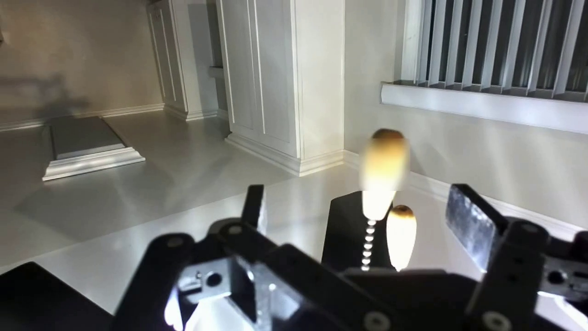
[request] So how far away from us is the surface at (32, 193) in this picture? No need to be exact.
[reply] I'd estimate 1.7 metres.
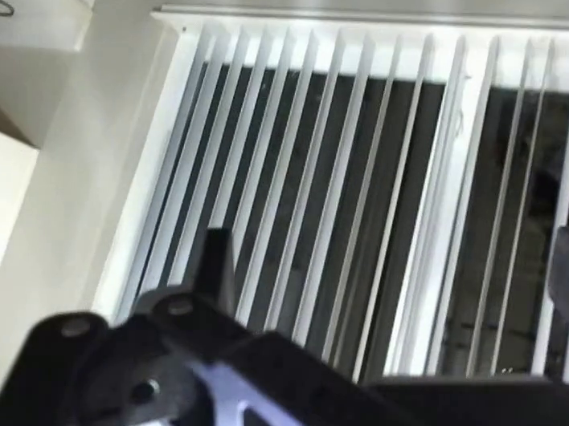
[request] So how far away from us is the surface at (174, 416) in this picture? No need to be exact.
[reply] I'd estimate 0.1 metres.
